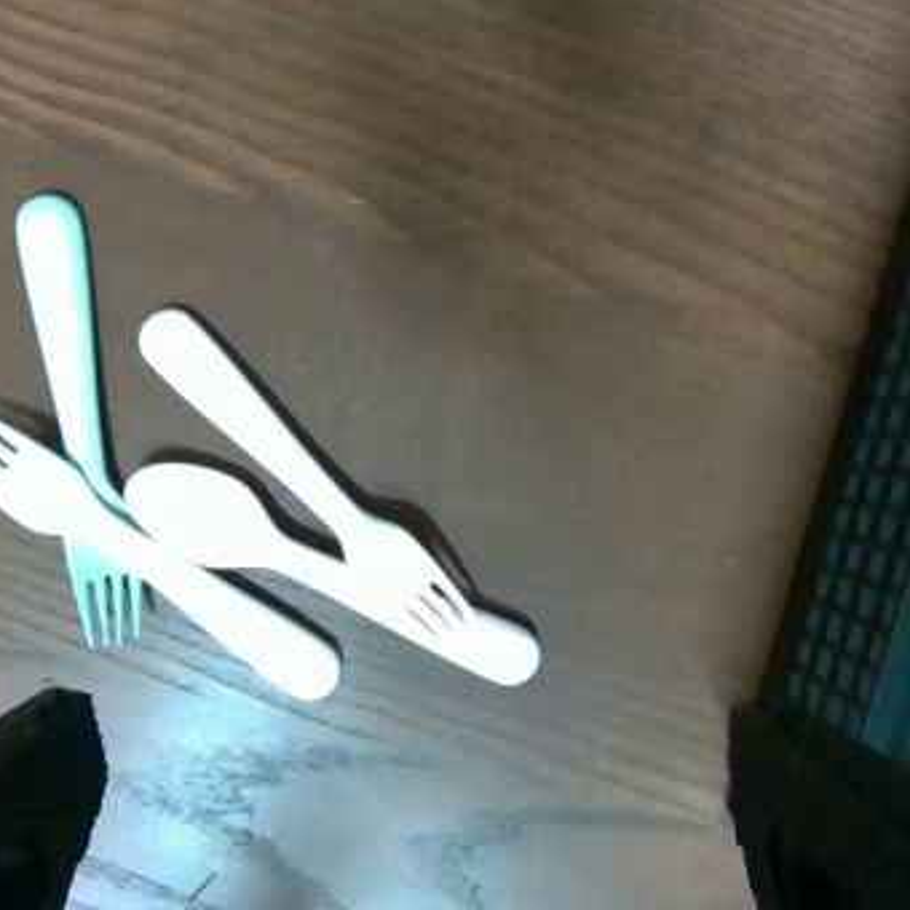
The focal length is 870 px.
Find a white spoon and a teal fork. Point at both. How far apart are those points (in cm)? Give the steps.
White spoon: at (199, 512), depth ≈ 30.8 cm
Teal fork: at (52, 223), depth ≈ 30.6 cm
Difference in the image plane ≈ 11.5 cm
Depth difference = 30.8 - 30.6 = 0.2 cm
Straight-line distance = √(difference in the image plane² + depth difference²) = √(11.5² + 0.2²) = 11.5 cm
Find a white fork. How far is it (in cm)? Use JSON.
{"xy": [28, 480], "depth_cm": 29.9}
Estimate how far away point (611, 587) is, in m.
0.325
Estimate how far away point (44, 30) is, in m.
0.314
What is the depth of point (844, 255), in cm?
32.7
